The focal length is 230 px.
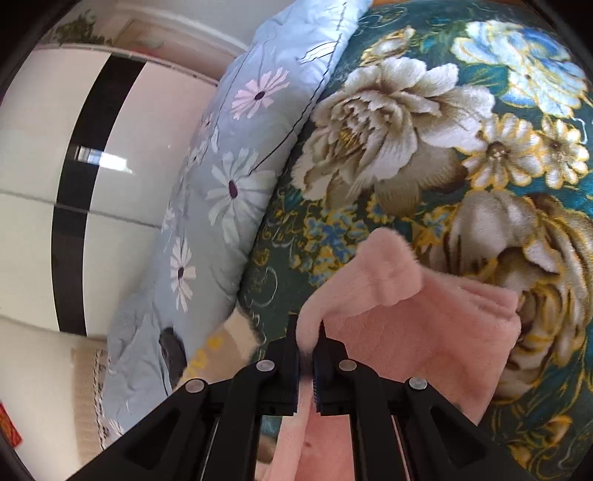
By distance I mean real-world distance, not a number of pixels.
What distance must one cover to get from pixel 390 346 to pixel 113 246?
1.622m

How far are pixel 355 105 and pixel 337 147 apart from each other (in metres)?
0.071

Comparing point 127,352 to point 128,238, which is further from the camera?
point 128,238

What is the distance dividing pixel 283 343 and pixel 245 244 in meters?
0.268

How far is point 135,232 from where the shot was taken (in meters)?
1.203

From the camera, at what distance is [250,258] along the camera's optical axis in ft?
1.200

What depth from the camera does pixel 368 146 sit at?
0.229 m

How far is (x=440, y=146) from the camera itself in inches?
6.55

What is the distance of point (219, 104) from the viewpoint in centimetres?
48.4

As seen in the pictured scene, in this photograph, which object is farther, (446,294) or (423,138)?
(423,138)

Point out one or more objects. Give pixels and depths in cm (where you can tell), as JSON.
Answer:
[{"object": "rolled light-blue daisy quilt", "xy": [230, 166], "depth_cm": 35.9}, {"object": "blanket", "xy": [556, 426]}, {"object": "white-and-black wardrobe", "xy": [73, 184]}]

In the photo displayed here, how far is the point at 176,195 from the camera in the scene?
0.701 metres

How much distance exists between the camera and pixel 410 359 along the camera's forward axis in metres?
0.150

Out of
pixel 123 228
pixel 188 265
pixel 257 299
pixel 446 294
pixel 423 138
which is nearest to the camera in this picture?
pixel 446 294

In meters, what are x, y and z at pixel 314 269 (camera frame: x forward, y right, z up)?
(0.264, 0.017, -0.014)

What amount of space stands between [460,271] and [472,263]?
12 millimetres

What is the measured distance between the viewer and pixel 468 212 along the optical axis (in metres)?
0.147

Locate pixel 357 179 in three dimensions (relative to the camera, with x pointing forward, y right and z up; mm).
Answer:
(238, 64, 88)
